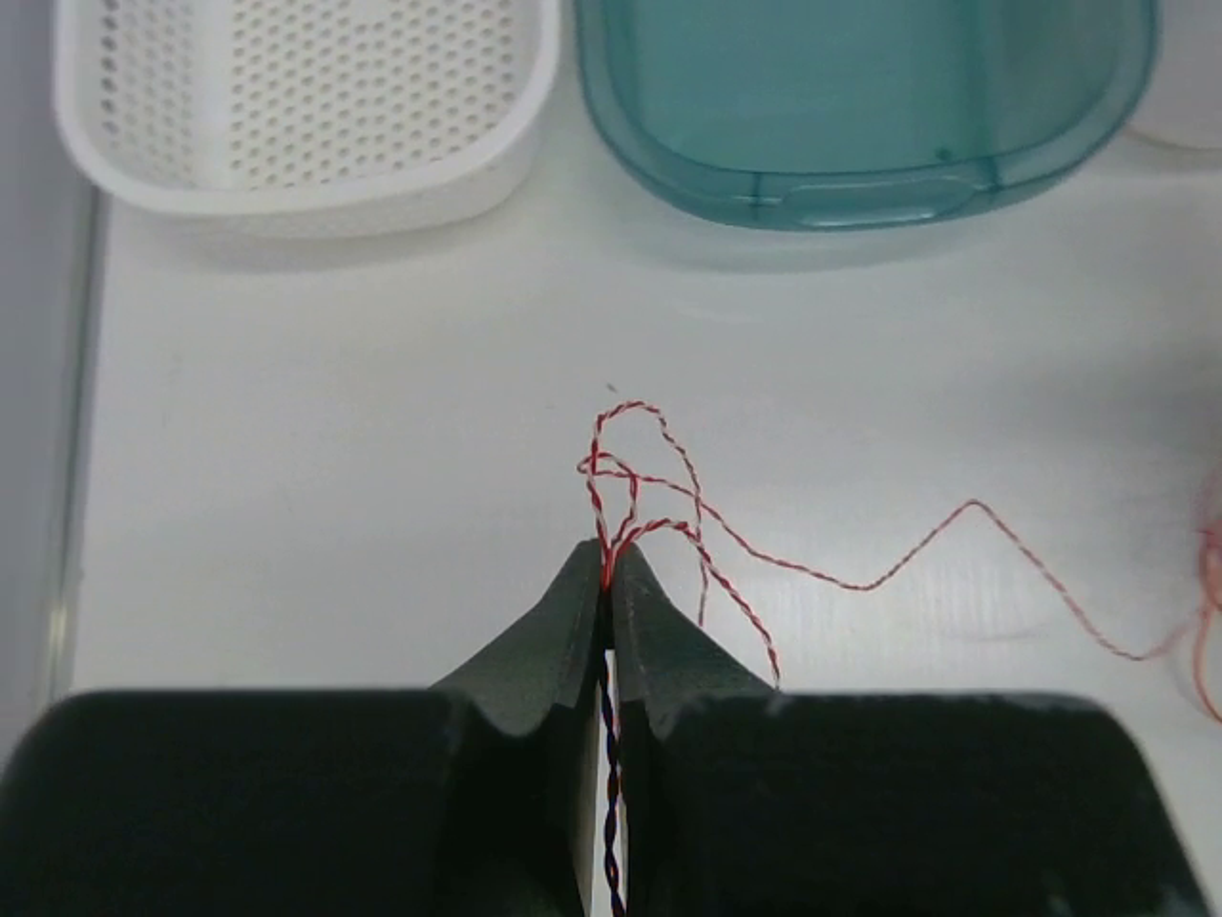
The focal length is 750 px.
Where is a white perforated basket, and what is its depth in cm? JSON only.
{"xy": [291, 119], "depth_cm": 42.8}
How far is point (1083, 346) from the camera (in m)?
0.380
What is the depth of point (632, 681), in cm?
8.1
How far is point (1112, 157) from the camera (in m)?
0.393
